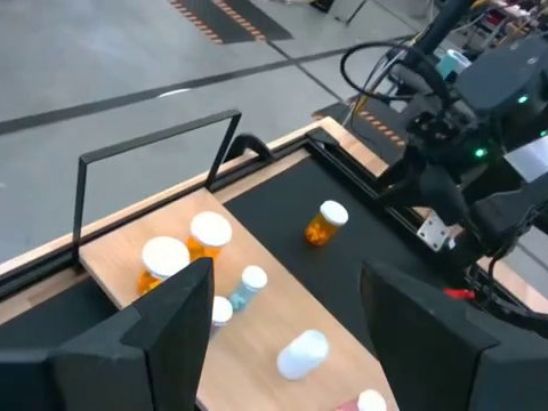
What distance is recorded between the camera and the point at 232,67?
258.6cm

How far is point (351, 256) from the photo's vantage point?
62.5 centimetres

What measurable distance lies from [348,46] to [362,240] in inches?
141.07

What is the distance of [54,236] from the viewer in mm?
1269

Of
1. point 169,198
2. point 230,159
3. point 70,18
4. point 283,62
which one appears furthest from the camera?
point 283,62

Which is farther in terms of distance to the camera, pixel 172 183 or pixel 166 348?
pixel 172 183

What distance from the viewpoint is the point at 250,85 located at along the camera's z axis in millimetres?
2533

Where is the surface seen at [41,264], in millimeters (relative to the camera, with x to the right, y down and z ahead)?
(-251, 63, 383)

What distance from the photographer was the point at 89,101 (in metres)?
1.794

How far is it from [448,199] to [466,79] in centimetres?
11.9

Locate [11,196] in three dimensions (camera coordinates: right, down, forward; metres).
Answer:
(-0.966, -0.032, 1.303)

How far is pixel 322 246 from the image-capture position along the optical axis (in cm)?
61.3

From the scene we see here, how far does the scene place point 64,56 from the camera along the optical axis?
1929 mm

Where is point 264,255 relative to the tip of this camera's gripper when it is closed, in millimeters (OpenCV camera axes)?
(-18, 46, 380)

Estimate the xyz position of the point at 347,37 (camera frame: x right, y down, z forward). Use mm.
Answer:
(770, -1774, 3940)

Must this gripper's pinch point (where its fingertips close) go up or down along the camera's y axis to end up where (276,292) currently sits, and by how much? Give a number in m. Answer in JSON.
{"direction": "down", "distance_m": 0.088}

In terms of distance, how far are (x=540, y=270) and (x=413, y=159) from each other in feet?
8.468

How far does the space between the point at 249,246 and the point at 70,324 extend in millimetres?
227

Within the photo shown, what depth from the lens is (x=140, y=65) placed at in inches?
85.31

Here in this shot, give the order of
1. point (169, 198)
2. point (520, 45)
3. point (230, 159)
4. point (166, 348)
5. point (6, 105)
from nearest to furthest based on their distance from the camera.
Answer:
point (166, 348) → point (520, 45) → point (169, 198) → point (230, 159) → point (6, 105)

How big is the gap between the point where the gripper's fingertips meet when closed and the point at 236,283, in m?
0.345

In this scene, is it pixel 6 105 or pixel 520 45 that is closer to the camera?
pixel 520 45

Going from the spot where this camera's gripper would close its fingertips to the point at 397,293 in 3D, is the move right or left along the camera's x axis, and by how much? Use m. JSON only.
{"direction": "right", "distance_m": 0.023}

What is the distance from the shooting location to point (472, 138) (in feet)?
1.300

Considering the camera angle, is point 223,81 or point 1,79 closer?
point 1,79

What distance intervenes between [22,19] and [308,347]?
247.8cm

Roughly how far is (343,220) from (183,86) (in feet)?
6.264
